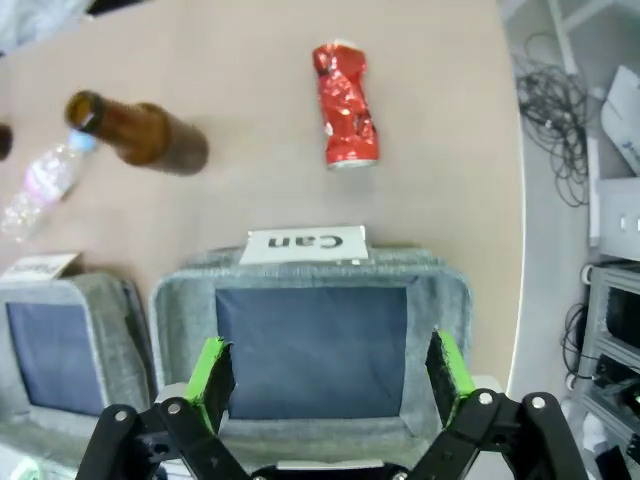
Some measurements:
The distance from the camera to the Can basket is thirty-six centimetres.
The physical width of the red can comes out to four centimetres.
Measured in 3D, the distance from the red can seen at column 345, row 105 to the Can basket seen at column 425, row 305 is twenty-one centimetres.
